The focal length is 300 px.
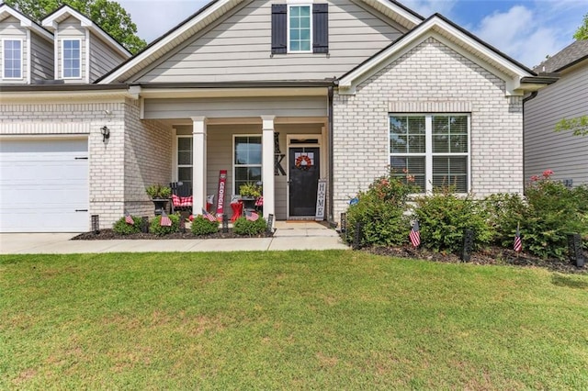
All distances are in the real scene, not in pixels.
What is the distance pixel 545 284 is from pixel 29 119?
10583mm

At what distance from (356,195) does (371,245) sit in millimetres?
1621

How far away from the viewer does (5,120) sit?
7.20 meters

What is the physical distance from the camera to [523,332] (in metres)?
2.57

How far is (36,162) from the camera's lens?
7336 mm

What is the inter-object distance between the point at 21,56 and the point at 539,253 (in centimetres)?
1360

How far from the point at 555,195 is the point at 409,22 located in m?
5.68

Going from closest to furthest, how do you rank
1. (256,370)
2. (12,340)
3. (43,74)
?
(256,370), (12,340), (43,74)

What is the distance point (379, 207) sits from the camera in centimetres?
532

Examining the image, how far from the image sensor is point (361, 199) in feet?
18.7

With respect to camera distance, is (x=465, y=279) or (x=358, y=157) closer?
(x=465, y=279)

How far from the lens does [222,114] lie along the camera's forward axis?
24.8 ft

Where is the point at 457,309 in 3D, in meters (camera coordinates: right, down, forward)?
(1.64, 1.14, 2.97)

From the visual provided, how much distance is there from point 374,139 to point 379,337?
5267 mm

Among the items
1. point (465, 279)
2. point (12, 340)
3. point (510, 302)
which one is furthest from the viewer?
point (465, 279)

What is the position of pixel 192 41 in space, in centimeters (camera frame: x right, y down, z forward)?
(-284, -431, 834)

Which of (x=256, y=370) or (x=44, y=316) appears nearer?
(x=256, y=370)

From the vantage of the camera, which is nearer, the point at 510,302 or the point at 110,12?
the point at 510,302

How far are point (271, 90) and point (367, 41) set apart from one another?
10.5ft

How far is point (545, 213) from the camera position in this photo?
4.85m

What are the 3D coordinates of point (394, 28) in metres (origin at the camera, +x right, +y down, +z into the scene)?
(2.77, -4.59, 8.19)

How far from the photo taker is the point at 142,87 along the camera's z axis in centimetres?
717

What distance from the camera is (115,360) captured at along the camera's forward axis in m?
2.20
